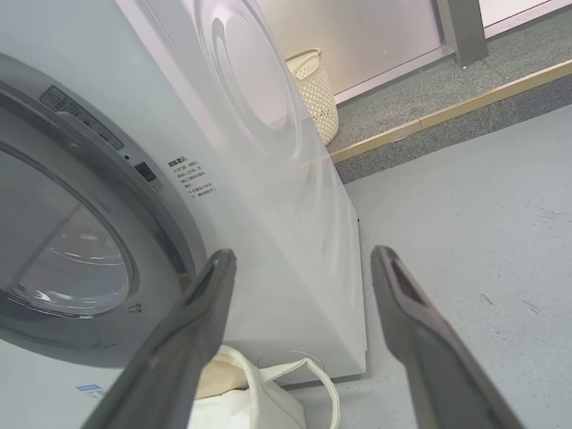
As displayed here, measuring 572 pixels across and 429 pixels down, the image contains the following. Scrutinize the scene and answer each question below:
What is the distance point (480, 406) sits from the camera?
2.40 inches

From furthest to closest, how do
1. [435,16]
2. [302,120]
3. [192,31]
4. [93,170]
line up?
[435,16] > [302,120] > [192,31] > [93,170]

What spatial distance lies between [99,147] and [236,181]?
0.132 meters

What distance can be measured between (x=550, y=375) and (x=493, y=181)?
1.579ft

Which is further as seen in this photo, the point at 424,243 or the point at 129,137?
the point at 424,243

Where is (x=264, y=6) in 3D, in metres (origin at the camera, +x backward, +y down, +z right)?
(-1.079, -0.663, -0.070)

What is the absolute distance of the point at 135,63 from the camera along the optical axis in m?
0.303

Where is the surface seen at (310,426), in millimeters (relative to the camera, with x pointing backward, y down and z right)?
(-588, 362, 41)

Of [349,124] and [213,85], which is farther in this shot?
[349,124]

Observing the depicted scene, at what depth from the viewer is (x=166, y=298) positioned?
0.419 m

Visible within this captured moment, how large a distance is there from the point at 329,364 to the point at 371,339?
0.142m

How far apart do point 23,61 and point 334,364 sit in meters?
0.554

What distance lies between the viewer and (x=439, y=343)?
2.86 inches

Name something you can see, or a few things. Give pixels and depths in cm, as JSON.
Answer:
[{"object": "pale woven hamper", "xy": [314, 92], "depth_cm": 99.8}, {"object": "machine", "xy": [305, 252], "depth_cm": 49.0}]

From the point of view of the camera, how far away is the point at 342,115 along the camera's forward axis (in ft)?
3.989

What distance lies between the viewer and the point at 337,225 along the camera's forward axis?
0.694 m

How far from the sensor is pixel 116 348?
0.510 m

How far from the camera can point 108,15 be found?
0.282 metres
